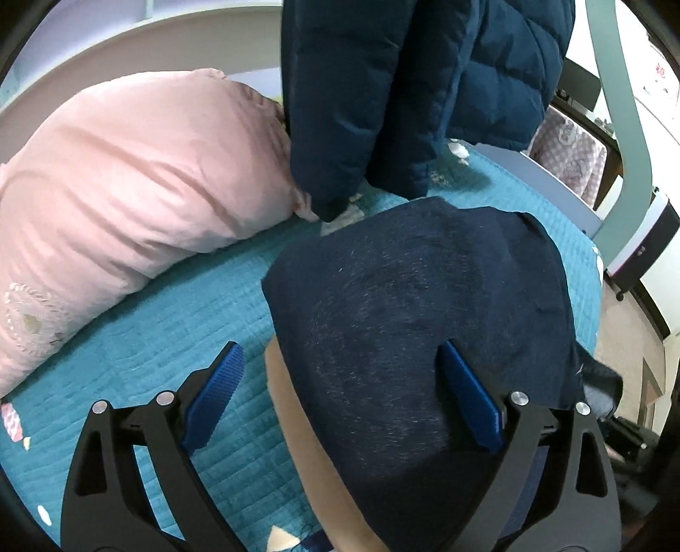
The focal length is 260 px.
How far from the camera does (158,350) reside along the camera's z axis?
249mm

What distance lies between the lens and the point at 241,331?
28.1 centimetres

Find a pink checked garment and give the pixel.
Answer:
(569, 149)

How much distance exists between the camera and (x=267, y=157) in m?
0.260

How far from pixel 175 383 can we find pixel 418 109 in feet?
1.168

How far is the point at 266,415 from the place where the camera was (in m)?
0.227

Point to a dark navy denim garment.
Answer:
(404, 297)

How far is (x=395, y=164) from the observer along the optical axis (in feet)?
0.714

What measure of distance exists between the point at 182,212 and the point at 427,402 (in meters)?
0.258

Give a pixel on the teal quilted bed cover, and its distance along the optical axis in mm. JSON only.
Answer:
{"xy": [191, 305], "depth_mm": 292}

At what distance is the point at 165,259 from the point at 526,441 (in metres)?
0.324

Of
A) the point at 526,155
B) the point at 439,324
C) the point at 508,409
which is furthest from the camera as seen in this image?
the point at 526,155

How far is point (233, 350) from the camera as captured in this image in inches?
4.00

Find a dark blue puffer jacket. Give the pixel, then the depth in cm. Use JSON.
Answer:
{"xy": [382, 84], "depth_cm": 15.1}

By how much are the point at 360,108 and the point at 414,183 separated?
3.64 inches

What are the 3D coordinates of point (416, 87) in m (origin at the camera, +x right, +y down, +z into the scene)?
(0.059, -0.143, 0.156)

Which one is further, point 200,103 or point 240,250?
point 240,250

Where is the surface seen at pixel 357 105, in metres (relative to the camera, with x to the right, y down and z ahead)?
(0.013, -0.125, 0.164)

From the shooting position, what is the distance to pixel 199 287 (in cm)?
30.9

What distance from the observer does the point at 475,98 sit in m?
0.278

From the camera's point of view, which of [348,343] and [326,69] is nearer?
[348,343]
